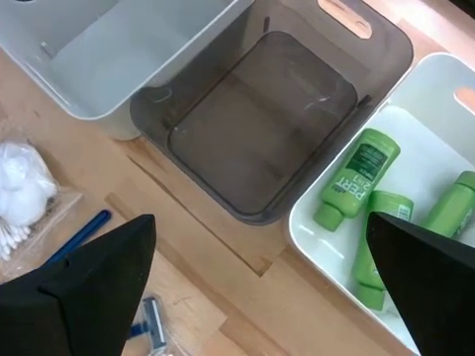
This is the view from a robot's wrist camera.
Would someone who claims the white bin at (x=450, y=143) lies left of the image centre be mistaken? Yes.
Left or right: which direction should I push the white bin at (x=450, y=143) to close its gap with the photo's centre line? Left.
